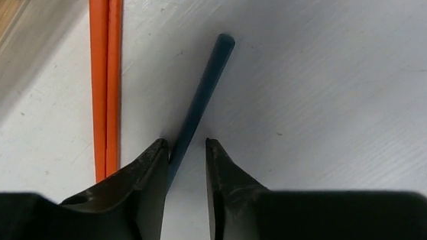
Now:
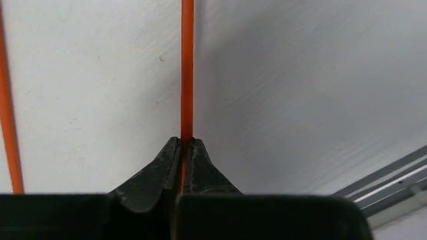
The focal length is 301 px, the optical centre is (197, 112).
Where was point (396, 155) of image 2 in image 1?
out of view
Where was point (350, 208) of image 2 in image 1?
on the gripper
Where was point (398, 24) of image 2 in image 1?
out of view
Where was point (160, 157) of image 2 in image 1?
on the gripper
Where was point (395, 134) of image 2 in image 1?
out of view
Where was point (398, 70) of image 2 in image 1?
out of view
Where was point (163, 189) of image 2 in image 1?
on the gripper
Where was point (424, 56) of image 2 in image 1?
out of view
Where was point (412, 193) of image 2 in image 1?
out of view
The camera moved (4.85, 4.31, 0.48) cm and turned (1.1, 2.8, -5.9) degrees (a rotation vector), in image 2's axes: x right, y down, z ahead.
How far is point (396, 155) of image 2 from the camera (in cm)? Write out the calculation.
In image 1: out of view, so can't triangulate
Depth by eye ≈ 17.2 cm
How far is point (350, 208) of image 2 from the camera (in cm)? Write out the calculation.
In image 1: it moves with the camera, so can't triangulate
Depth by eye ≈ 3.3 cm
